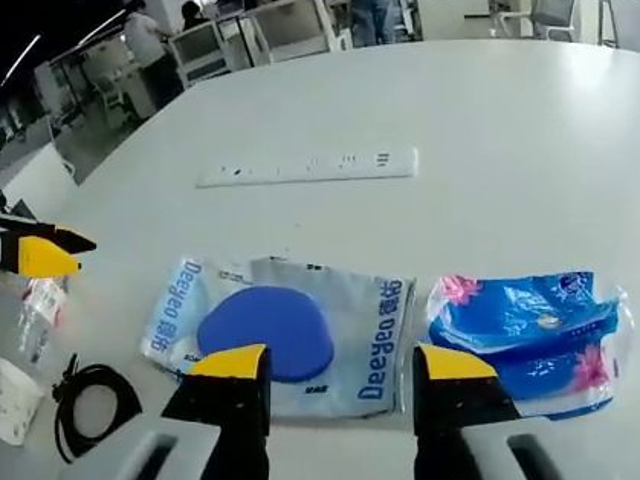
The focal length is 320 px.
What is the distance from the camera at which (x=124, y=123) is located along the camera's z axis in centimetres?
387.7

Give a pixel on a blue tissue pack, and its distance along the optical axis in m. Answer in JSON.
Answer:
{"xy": [530, 329], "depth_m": 0.163}

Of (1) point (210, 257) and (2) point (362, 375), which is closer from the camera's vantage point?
(2) point (362, 375)

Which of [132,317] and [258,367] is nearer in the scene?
[258,367]

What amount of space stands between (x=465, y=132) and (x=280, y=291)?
0.980 feet

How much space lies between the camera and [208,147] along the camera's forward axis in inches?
20.53

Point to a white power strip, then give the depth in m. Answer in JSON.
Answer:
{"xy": [315, 168], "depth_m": 0.382}

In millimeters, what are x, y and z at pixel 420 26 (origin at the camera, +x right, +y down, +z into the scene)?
(866, -1822, 2240)

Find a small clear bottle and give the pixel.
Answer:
(37, 306)

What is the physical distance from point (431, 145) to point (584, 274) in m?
0.24

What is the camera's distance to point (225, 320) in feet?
0.80

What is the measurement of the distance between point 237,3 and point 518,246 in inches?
140.25

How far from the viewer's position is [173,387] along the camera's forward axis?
22.3 centimetres

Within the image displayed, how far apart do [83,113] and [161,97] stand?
2320 mm

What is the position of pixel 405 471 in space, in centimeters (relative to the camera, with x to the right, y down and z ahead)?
(4.7, 13.8, 14.9)

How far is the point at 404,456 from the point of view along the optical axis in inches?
6.15

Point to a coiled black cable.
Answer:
[92, 395]

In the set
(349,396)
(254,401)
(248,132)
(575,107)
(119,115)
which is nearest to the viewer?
(254,401)

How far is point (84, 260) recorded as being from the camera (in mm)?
383

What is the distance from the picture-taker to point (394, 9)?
207.8 centimetres

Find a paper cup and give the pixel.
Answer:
(12, 399)

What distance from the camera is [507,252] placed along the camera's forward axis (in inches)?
9.13
